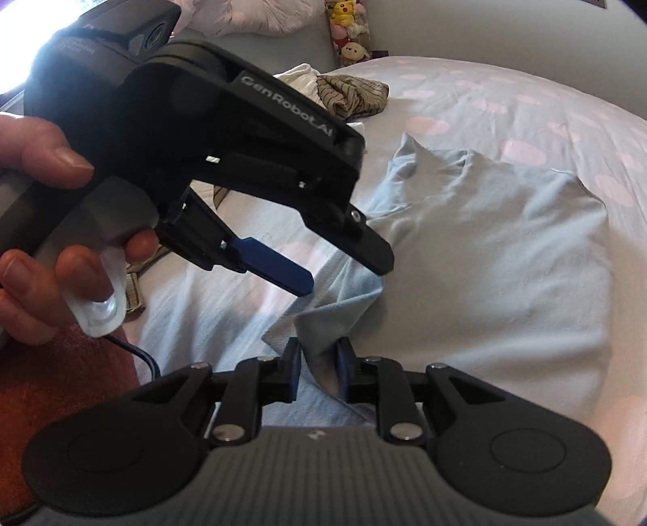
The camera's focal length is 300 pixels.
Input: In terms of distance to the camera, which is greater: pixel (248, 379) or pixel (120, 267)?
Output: Pixel (120, 267).
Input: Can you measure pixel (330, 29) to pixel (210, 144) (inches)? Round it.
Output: 87 in.
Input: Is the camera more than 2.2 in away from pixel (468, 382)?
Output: Yes.
